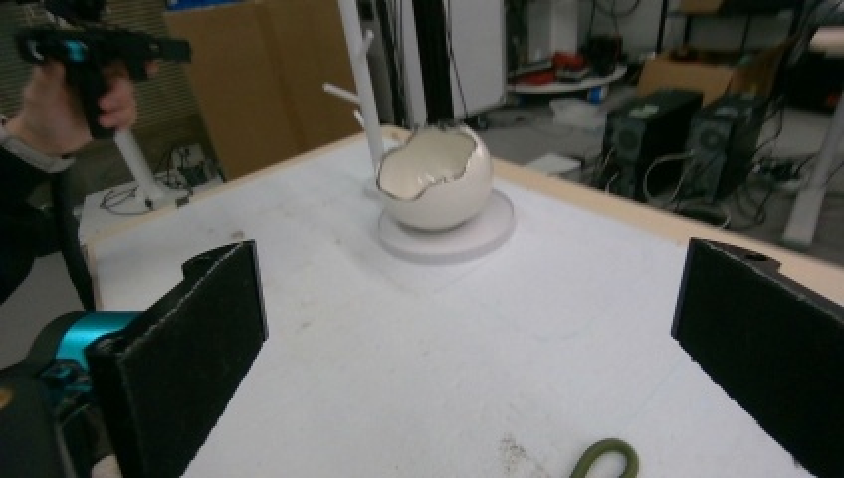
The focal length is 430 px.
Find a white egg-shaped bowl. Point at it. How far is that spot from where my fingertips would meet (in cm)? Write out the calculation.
Where the fingertips would meet: at (455, 263), depth ≈ 11.2 cm
White egg-shaped bowl: at (434, 200), depth ≈ 44.5 cm
Forward = object depth - fingertip depth = 44.5 - 11.2 = 33.3 cm
Right of the fingertips ≈ 0.5 cm
Down from the fingertips ≈ -4.6 cm
Distance = √(forward² + right² + down²) = √(33.3² + 0.5² + (-4.6)²) = 33.6 cm
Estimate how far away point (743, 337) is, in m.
0.07
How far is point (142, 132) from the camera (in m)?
2.22
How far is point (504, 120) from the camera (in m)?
2.77
